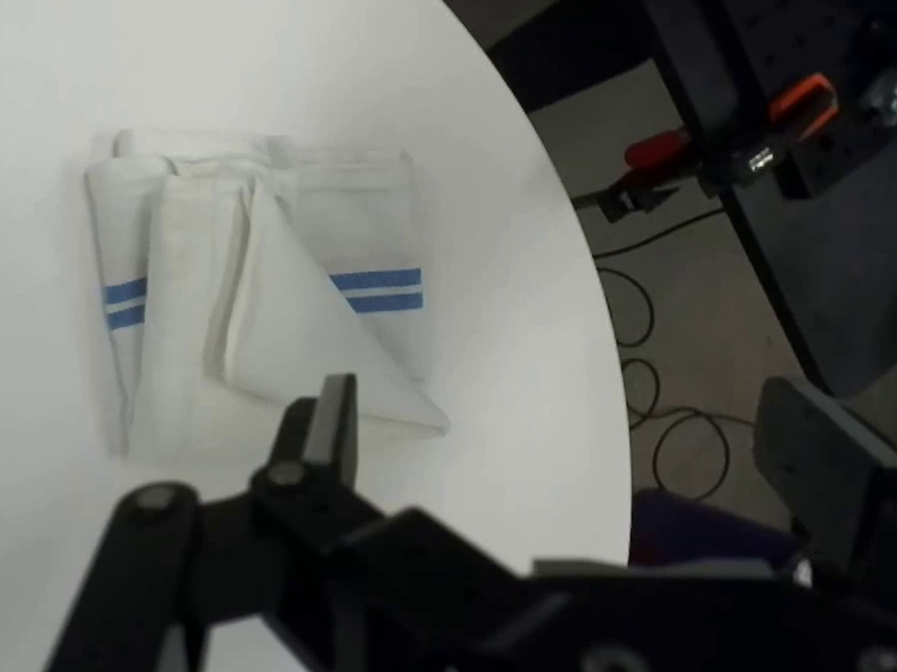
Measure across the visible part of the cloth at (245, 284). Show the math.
Real size ≈ 18.2 cm
Opposite edges: (103, 296), (420, 270)
Size in pixels = √((420 − 103)² + (296 − 270)²) = 318 px
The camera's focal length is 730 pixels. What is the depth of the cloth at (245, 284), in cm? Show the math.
Distance = focal length × real size / size in pixels = 730 × 18.2 / 318 = 41.8 cm
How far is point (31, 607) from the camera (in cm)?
40.3
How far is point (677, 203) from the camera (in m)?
1.435
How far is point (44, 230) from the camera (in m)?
0.394
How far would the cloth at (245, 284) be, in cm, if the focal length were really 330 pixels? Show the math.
Distance = focal length × real size / size in pixels = 330 × 18.2 / 318 = 18.9 cm
